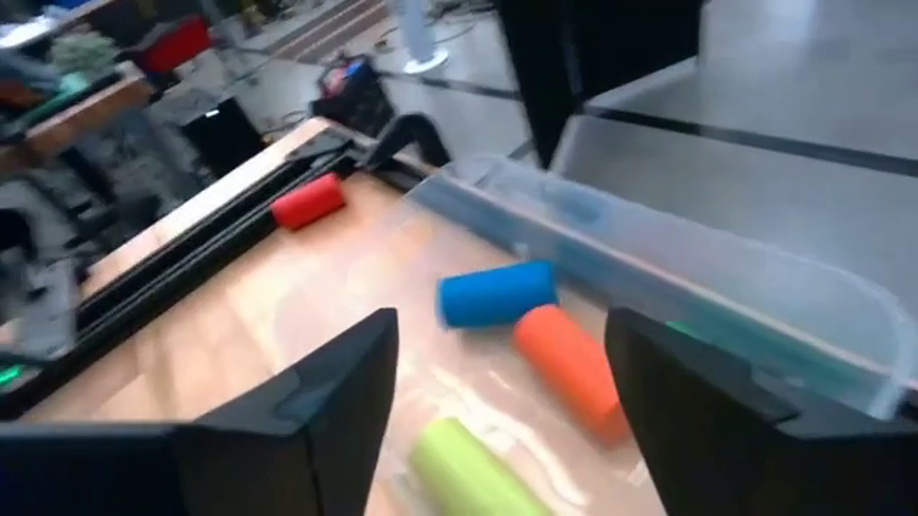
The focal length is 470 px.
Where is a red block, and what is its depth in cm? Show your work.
Location: (310, 201)
Edge pixels: (274, 220), (340, 187)
Apparent span = sqrt((340 - 274)**2 + (220 - 187)**2) = 74 px
Actual span ~ 6.4 cm
Depth = focal length * actual span / apparent span = 470 * 6.4 / 74 = 40.6 cm
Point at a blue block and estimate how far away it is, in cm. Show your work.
Location: (494, 293)
Edge pixels: (438, 307), (555, 286)
Apparent span = sqrt((555 - 438)**2 + (307 - 286)**2) = 119 px
Actual span ~ 6.3 cm
Depth = focal length * actual span / apparent span = 470 * 6.3 / 119 = 24.9 cm
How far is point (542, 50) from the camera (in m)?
1.667
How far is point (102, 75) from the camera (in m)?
1.328
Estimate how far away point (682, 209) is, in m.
1.444
